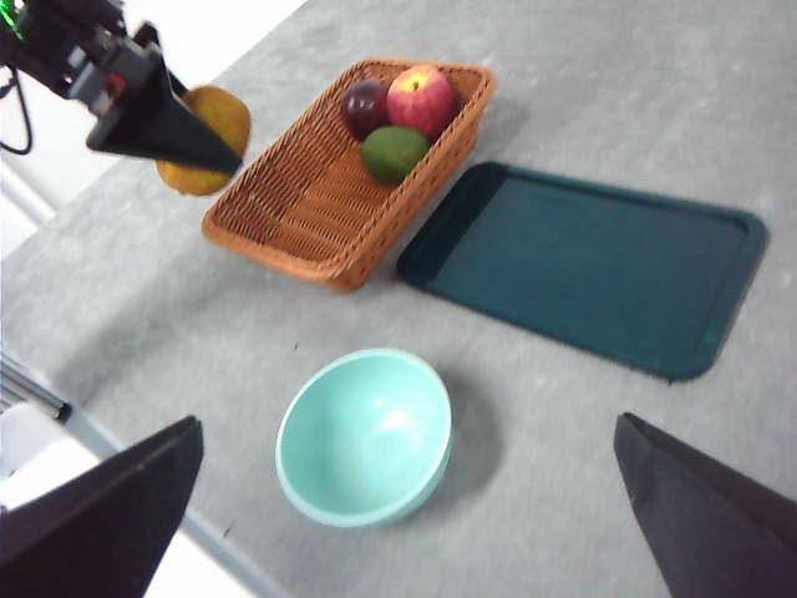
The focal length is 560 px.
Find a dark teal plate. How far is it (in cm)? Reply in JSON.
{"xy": [585, 267], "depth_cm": 45.3}
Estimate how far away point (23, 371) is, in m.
0.59
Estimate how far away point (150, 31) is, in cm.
39.6
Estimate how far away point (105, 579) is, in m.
0.09
